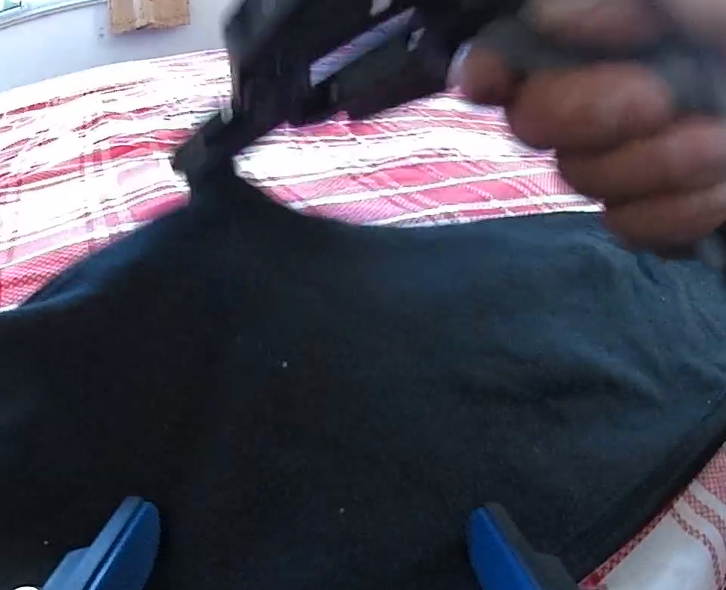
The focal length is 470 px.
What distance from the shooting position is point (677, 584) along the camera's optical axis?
0.10 meters

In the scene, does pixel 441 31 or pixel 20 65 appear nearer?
pixel 441 31

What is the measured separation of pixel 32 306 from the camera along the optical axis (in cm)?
12.2

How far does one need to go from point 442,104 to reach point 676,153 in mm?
531

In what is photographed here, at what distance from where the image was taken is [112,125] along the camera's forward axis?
40.4 cm

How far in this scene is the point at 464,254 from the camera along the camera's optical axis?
203 mm

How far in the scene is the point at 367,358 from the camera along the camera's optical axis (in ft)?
0.48

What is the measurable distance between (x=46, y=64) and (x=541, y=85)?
7.612ft

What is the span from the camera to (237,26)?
11.0 centimetres

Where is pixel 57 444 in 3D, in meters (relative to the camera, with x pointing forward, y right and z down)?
(0.099, -0.081, 0.037)

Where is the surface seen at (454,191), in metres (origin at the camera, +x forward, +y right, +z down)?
(0.290, 0.059, -0.068)

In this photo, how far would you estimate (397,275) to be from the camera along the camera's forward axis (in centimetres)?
18.0

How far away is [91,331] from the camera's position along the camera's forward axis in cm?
12.1

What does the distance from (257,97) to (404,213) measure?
0.426ft

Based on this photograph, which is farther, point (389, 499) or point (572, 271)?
point (572, 271)

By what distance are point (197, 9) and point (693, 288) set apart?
7.550 ft

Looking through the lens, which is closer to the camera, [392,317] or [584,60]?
[584,60]
